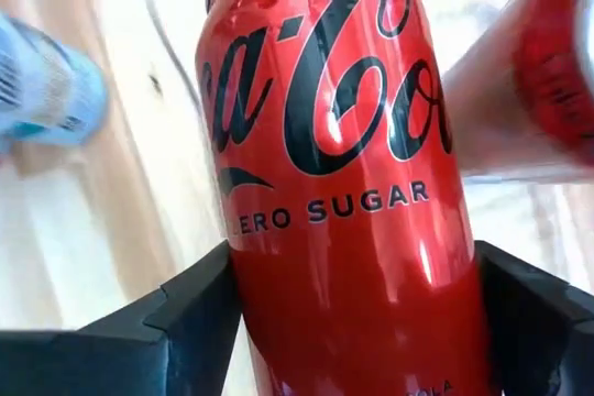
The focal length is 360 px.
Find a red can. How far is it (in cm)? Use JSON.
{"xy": [350, 234], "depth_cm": 7.4}
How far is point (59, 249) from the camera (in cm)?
21.9
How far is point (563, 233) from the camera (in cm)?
19.9
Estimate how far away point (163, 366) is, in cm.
6.0
